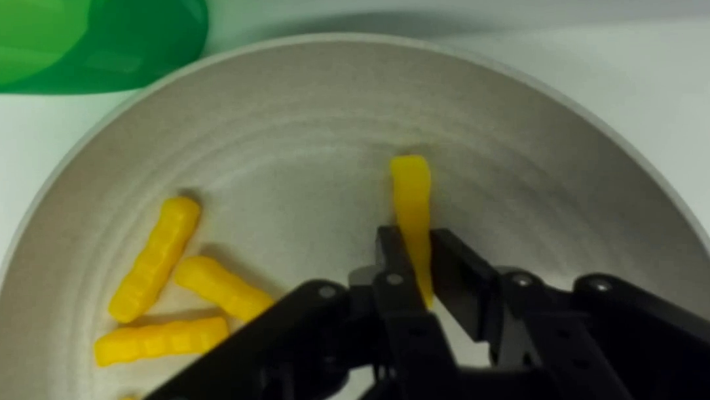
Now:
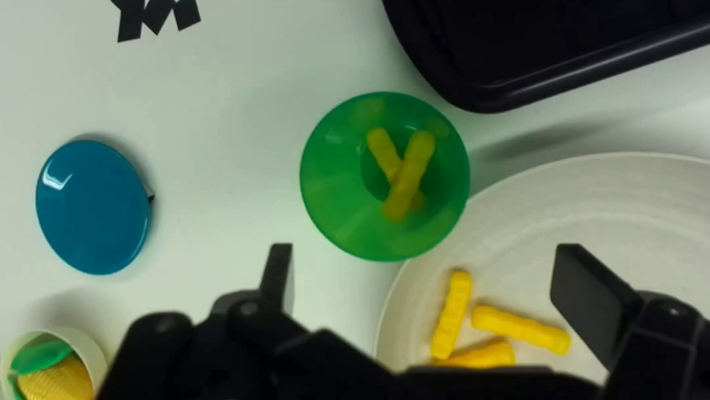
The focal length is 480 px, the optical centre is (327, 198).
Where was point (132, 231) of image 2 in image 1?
out of view
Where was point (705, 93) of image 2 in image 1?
[575, 16]
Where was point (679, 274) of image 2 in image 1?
hidden
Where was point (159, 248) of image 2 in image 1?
out of view
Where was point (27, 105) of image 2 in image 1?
out of view
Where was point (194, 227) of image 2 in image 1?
out of view
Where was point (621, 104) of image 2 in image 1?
[463, 5]
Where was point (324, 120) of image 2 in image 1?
out of view
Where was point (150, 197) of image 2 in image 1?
out of view
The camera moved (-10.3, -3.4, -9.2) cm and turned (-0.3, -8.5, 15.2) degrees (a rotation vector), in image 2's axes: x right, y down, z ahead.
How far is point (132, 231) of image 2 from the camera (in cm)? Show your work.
Match in image 1: out of view, so can't triangulate
Depth ≈ 33.9 cm
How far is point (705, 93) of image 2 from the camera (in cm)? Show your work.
Match in image 1: (575, 16)
Lens distortion: small
Corrected for the turn = (575, 16) rotated by (0.3, 8.5, -15.2) degrees = (609, -76)
Shift in y = -76 - 93 = -169 px
Pixels from centre = -76 - 198 = -274 px
Depth = (focal length × move down - pixels from centre × move ahead) / shift = (480 × (-3.4) - (-274) × (-9.2)) / (-169) = (-1632 - 2520.8) / (-169) = -4152.8 / (-169) = 24.6 cm
